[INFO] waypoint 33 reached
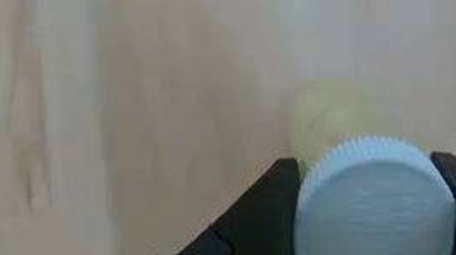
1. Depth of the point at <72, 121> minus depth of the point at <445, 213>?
about 0.227 m
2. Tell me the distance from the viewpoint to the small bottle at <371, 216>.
about 0.083 m
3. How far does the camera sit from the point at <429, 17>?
about 0.158 m
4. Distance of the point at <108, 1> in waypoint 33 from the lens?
about 0.159 m
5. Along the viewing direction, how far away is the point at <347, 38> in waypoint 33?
about 0.159 m
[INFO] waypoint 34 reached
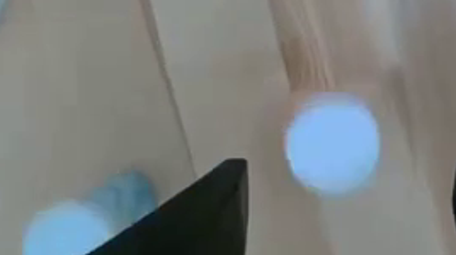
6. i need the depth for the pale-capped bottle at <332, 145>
about 0.153 m
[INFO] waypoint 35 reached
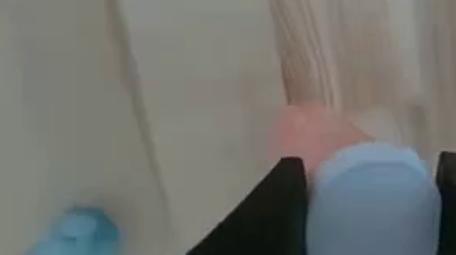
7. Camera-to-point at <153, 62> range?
about 0.177 m
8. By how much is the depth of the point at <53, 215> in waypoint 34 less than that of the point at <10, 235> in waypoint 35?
0.028 m
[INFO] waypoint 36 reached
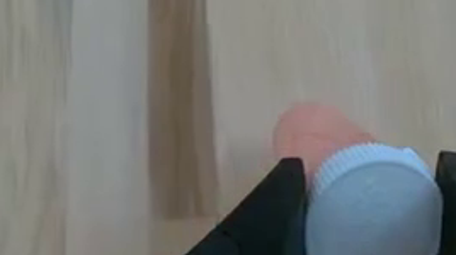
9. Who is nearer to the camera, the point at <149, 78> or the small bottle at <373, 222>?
the small bottle at <373, 222>
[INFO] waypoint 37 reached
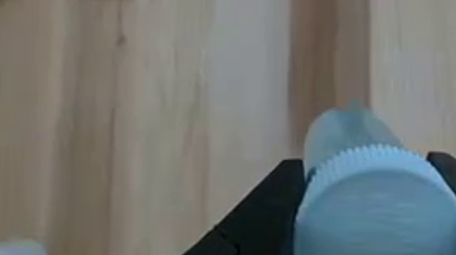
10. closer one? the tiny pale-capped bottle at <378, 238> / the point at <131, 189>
the tiny pale-capped bottle at <378, 238>
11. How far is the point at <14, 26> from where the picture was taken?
about 0.332 m
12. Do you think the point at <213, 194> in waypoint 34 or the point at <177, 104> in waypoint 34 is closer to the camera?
the point at <213, 194> in waypoint 34
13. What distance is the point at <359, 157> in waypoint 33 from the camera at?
about 0.084 m
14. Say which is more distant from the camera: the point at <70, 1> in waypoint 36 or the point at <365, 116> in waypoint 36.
the point at <70, 1> in waypoint 36
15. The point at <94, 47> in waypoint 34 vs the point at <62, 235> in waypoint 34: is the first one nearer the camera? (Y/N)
N
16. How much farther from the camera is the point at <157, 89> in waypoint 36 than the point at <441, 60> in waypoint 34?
0.134 m
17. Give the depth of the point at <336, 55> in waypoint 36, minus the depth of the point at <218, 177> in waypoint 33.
0.041 m
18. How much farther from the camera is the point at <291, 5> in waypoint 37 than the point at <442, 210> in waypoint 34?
0.111 m
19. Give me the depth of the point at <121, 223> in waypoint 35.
about 0.189 m
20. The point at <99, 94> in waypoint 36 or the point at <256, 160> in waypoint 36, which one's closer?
the point at <256, 160> in waypoint 36
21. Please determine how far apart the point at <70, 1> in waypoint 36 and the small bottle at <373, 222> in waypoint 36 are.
about 0.293 m
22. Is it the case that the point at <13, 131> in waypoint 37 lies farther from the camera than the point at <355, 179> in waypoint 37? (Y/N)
Y
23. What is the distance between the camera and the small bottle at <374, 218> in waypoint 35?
about 0.092 m
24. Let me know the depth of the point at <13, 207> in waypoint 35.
about 0.189 m
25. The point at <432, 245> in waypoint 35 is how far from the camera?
about 0.081 m
